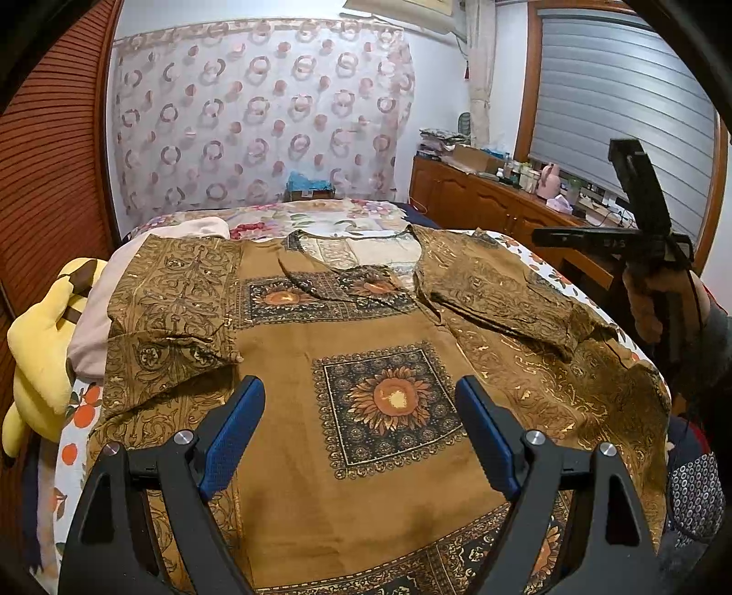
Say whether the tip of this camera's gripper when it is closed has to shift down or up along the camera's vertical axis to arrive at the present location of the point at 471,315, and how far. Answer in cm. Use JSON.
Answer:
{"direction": "up", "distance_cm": 2.9}

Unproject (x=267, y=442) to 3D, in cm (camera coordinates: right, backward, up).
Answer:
(-5.6, -15.3, -8.1)

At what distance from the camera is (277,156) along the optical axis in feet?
5.74

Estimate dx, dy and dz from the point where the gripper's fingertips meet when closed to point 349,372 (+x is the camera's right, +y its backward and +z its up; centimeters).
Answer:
(-0.8, -7.6, -1.2)

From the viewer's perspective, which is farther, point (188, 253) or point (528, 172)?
point (528, 172)

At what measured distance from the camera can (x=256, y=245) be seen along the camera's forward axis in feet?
1.14

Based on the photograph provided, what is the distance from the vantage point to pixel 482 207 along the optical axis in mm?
1575

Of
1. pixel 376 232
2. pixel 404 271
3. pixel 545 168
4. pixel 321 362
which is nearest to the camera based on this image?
pixel 321 362

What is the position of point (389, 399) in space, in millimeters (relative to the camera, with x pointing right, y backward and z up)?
(21, -190, -62)

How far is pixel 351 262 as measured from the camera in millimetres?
339

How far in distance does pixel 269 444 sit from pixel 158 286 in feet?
0.56

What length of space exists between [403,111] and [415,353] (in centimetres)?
226.3

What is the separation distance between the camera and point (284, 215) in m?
1.21

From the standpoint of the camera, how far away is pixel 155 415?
15.0 centimetres

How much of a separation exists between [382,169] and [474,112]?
0.91 meters

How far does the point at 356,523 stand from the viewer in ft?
0.39

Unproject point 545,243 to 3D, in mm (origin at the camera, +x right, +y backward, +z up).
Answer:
(171, -217, 61)

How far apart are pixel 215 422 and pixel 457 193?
6.593ft

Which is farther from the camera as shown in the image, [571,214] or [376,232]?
[571,214]

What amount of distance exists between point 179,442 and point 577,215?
5.946ft

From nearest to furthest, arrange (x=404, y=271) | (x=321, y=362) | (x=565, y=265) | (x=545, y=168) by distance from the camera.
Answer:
(x=321, y=362) → (x=404, y=271) → (x=565, y=265) → (x=545, y=168)

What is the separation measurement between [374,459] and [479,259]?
329mm

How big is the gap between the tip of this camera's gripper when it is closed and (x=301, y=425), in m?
0.06

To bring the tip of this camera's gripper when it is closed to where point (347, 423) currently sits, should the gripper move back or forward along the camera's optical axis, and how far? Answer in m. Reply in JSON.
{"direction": "forward", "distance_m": 0.041}

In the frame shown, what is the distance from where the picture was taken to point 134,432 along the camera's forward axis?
135mm

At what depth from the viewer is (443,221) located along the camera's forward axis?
1.98m

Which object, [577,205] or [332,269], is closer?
[332,269]
